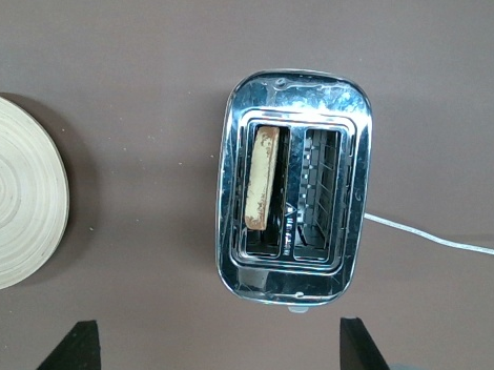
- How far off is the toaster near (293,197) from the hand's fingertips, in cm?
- 26.9 cm
